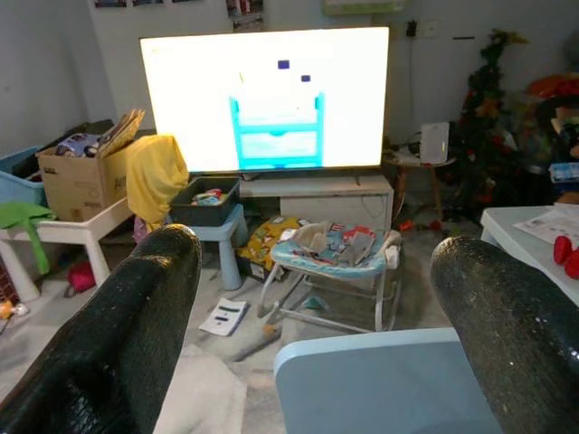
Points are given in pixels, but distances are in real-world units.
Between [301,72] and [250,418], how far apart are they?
1.40 meters

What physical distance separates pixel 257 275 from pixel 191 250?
1.49 metres

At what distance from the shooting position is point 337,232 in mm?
1558

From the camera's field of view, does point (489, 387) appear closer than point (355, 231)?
Yes

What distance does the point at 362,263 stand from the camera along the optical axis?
140.1cm

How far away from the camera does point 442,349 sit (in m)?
0.41

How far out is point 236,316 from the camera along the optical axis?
139.7 cm

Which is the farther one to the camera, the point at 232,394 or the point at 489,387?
the point at 232,394

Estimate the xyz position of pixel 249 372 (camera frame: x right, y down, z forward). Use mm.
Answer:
(-131, 496, 1162)

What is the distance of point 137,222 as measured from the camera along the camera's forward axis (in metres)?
1.48

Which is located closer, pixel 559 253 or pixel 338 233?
pixel 559 253

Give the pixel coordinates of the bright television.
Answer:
[264,99]

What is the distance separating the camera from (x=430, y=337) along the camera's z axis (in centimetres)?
41.6

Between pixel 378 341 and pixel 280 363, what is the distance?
0.12m

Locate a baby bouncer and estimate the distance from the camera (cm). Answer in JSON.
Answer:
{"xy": [336, 253], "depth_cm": 146.7}

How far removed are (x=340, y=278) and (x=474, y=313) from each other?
0.98m

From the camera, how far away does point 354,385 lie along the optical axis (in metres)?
0.42

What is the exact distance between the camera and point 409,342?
1.348ft

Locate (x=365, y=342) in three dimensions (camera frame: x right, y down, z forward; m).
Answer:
(0.085, 0.144, 0.418)
